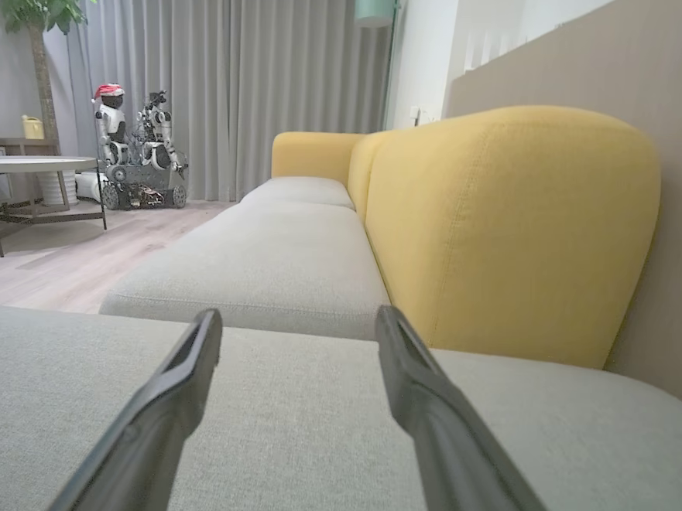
- For this image, determine the depth of the spot at pixel [378, 168]. (in metres) Number only.
= 1.41
- Measure the straight-line distance from the spot at pixel [15, 473] to the spot at pixel [273, 23]. (in metres) Number only.
= 3.94
- Who is nearer to the camera, the spot at pixel [273, 23] or the spot at pixel [15, 473]?
= spot at pixel [15, 473]
- Using depth, how far is the spot at pixel [378, 168] from the spot at pixel [196, 175] (metres)? Number only.
= 2.87
- How far into the scene is the spot at pixel [196, 175], counting from the camera (metres)? Number only.
= 3.76
- How far apart, point to point, are the spot at pixel [144, 54] and the spot at pixel [663, 445] (metres)? Number only.
= 4.28
- Who's farther from the camera here, the spot at pixel [663, 445] or the spot at pixel [144, 54]?
= spot at pixel [144, 54]
